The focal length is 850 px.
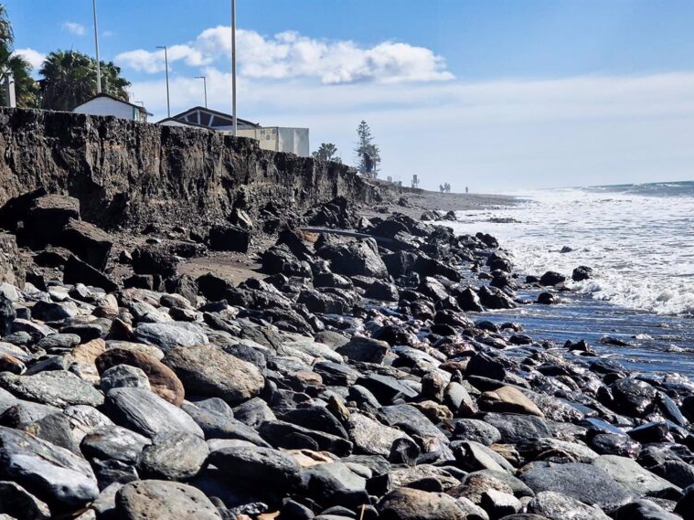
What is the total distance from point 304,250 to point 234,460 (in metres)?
10.8

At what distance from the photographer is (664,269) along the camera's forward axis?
53.0 feet

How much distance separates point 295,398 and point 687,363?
17.7 feet

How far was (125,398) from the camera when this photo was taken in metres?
3.88

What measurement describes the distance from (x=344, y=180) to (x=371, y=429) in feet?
102

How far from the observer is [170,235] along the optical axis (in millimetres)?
13832

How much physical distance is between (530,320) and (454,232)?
17.6 metres

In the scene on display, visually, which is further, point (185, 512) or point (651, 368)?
point (651, 368)

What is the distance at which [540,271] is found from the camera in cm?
1744

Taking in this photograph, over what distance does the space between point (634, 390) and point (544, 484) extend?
3118mm

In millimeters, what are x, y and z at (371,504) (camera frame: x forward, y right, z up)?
(3523, 102, -1014)

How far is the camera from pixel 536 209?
5006 centimetres

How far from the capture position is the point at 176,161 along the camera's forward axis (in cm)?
1552

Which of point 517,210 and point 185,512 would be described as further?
point 517,210

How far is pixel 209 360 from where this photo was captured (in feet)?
16.1

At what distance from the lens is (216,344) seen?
6.09m

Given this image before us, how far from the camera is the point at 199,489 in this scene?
3.33 metres

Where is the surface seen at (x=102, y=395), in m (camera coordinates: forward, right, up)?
(4.03, -1.17, -0.65)

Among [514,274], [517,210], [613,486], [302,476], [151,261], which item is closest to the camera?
[302,476]

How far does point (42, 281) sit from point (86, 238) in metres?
1.76

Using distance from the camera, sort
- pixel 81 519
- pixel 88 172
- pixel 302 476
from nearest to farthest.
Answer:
1. pixel 81 519
2. pixel 302 476
3. pixel 88 172

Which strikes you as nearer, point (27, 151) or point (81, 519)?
point (81, 519)

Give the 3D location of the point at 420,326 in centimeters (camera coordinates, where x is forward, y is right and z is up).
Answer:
(1046, 90, -82)
